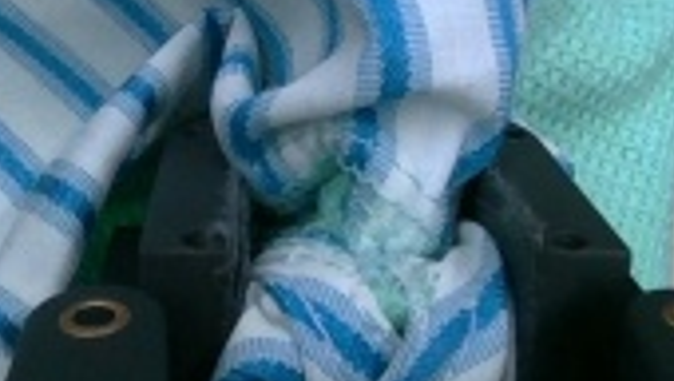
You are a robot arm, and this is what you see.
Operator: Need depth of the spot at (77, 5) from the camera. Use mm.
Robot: Approx. 94 mm.
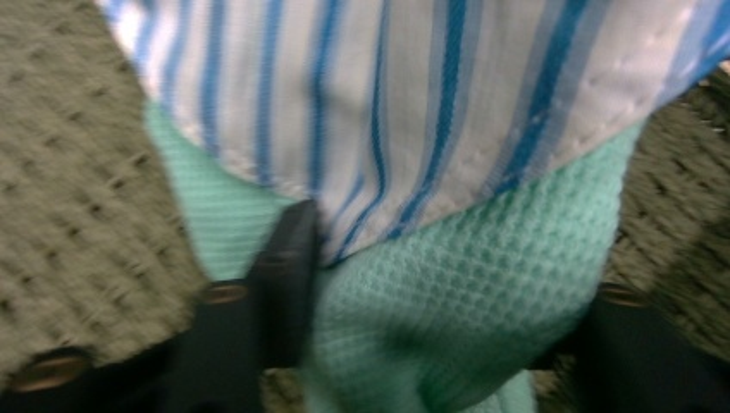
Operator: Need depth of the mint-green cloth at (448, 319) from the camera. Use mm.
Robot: Approx. 71 mm.
